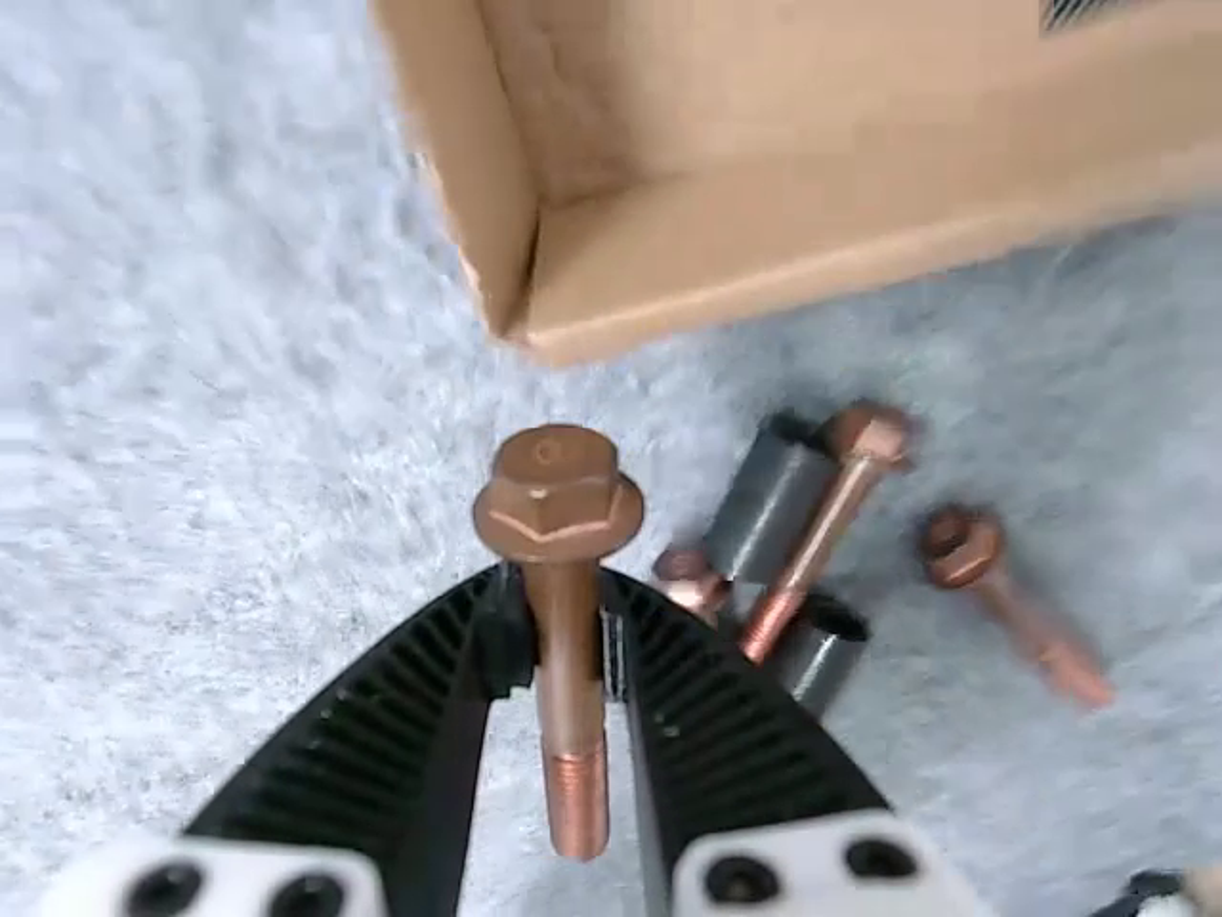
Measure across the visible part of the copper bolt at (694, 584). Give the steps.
Actual size ~ 1.9 cm
Endpoints: (663, 553), (718, 608)
Size in pixels = sqrt((718 - 663)**2 + (608 - 553)**2) = 78 px
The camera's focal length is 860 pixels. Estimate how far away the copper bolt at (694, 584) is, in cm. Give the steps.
Depth = focal length * actual size / size in pixels = 860 * 1.9 / 78 = 20.9 cm
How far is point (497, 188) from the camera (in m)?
0.146
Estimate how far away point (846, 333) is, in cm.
18.7
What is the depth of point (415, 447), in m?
0.195
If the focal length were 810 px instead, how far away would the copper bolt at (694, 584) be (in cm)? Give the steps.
Depth = focal length * actual size / size in pixels = 810 * 1.9 / 78 = 19.7 cm
